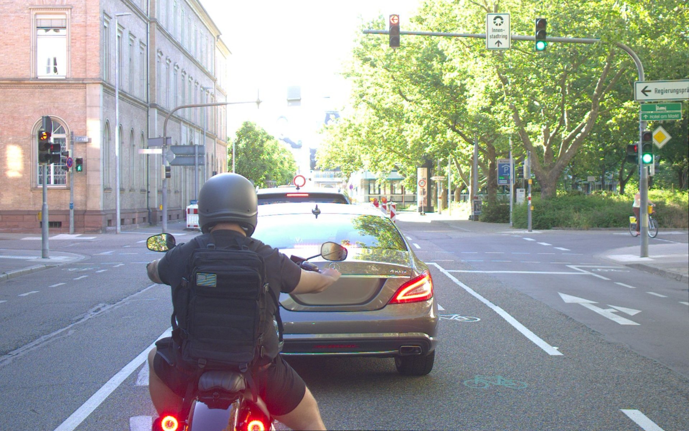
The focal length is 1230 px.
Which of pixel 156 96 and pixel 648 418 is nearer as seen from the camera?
pixel 648 418

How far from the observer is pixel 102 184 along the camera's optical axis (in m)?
48.3

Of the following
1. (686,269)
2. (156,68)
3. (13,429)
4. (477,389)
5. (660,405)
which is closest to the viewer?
(13,429)

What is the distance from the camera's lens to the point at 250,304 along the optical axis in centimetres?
487

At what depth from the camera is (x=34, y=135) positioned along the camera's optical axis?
159 ft

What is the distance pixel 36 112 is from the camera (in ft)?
159

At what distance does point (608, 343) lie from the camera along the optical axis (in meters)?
12.8

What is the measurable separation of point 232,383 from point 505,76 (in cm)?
5114

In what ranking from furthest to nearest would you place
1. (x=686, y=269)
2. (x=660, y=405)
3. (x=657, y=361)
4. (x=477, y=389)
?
(x=686, y=269) > (x=657, y=361) > (x=477, y=389) > (x=660, y=405)

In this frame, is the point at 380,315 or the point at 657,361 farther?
the point at 657,361

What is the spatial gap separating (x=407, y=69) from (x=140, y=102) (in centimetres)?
2354

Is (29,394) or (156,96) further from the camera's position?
(156,96)

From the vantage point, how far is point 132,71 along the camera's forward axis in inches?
2119

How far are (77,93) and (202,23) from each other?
28976 millimetres

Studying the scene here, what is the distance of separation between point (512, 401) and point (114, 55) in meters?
41.8

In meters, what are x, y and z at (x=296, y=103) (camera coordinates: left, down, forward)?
(1.90, -4.49, 51.73)

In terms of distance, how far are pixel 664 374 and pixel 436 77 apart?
6073cm

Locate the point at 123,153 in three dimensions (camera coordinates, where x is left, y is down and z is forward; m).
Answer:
(9.09, -2.37, 51.09)

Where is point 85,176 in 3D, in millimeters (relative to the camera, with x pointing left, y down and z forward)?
(10084, -1334, 48231)

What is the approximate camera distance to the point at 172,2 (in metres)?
63.4

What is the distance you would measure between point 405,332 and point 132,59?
1826 inches

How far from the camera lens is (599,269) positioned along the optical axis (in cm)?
2640

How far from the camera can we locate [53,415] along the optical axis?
8731 millimetres
